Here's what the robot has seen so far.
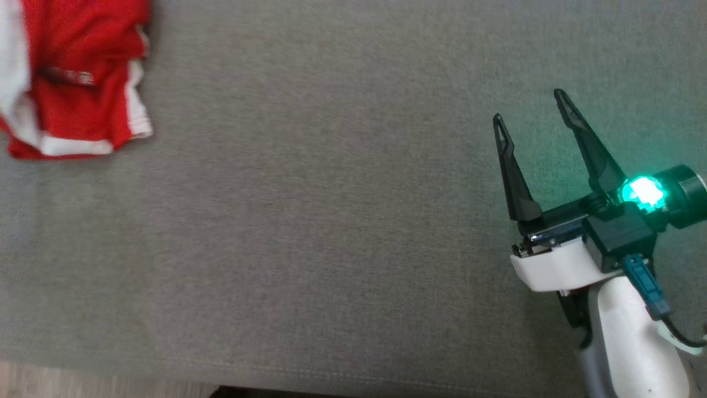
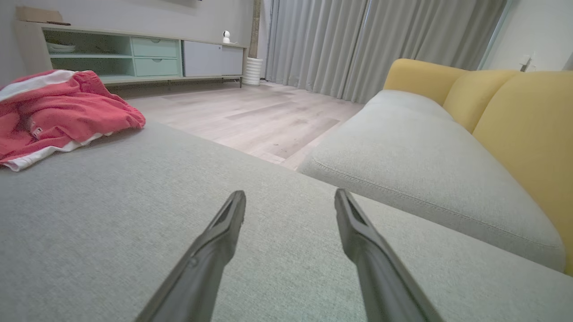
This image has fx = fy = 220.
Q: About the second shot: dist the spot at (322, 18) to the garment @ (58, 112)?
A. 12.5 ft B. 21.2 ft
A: A
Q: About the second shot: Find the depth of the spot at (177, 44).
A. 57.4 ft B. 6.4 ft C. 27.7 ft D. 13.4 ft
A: B
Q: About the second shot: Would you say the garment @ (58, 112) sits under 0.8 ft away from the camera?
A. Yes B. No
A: B
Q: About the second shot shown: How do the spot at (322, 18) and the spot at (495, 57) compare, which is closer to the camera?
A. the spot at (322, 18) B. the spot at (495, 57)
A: B
